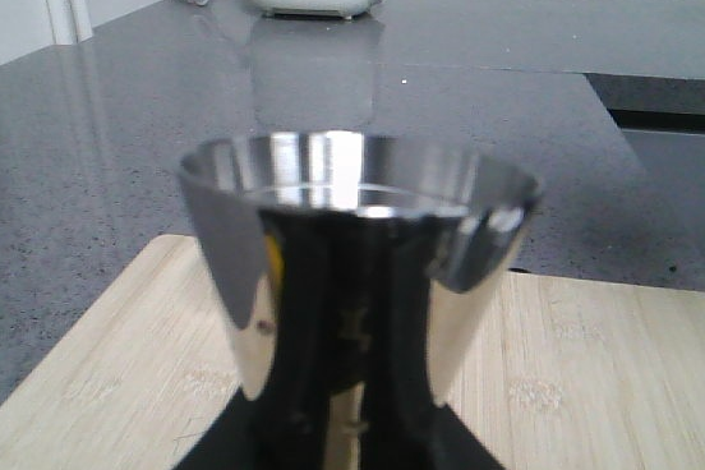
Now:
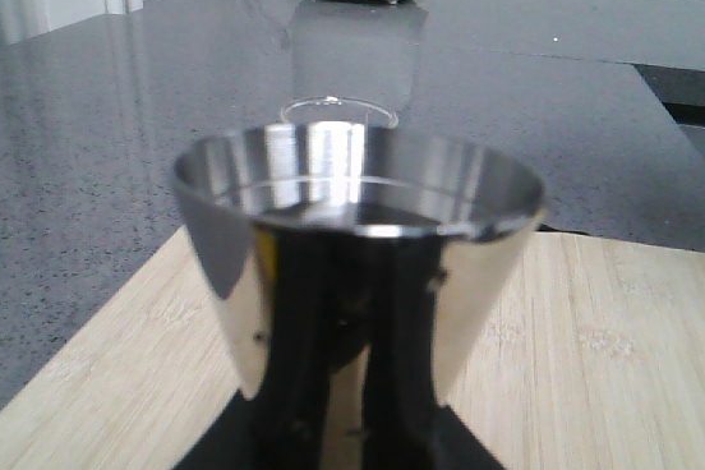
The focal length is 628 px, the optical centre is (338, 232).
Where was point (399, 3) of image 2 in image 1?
[354, 18]
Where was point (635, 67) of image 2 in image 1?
[585, 76]
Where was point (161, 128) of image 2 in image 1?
[104, 171]
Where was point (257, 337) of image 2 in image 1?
on the gripper
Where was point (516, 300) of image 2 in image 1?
hidden
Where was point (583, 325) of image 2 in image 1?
[514, 375]
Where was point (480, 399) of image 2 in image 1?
out of view
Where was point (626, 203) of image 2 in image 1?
[569, 229]
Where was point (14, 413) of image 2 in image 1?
out of view
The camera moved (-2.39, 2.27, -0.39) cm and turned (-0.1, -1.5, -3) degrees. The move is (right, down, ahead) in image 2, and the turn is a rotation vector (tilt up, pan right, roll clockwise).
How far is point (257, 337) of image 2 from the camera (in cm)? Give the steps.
Same point in image 1: it moves with the camera, so can't triangulate
Depth ≈ 7.0 cm
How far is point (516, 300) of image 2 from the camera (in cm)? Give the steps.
Same point in image 1: hidden, so can't triangulate
Depth ≈ 26.0 cm
